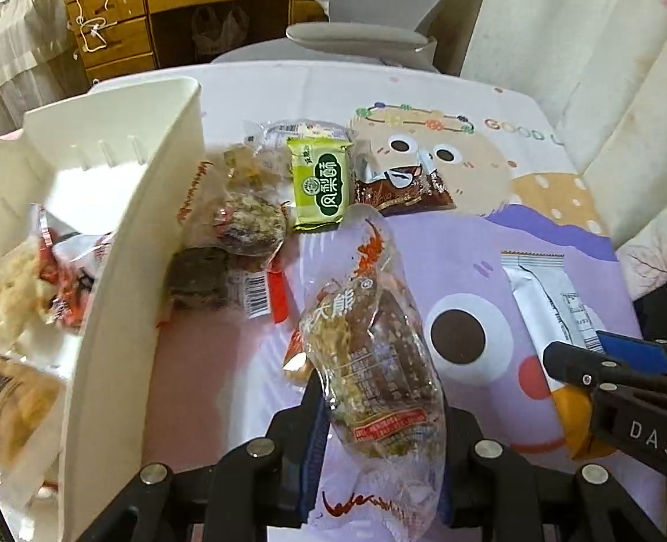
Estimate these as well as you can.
Query: Pixel (x=380, y=135): less than 8 inches from camera? Return a boolean.
Result: false
Query: Quick one: depth of pixel (x=654, y=174), in inches?
Result: 8.7 inches from the camera.
Query: From where this photo was taken, how far away is pixel (x=256, y=374), in inches?
Result: Around 8.3 inches.
Query: Is pixel (x=386, y=336) less than 2 inches out from the lens? Return a boolean.
Result: false
Query: Depth reading at pixel (x=411, y=260), in inches?
Result: It's about 10.2 inches away.
Query: I need the actual distance from pixel (x=610, y=367) to pixel (x=386, y=336), not the on-screen one. Answer in inches.
Result: That's roughly 3.9 inches.
Query: From the camera's viewpoint, is pixel (x=128, y=467) closer in than pixel (x=610, y=367)? Return a boolean.
Result: false
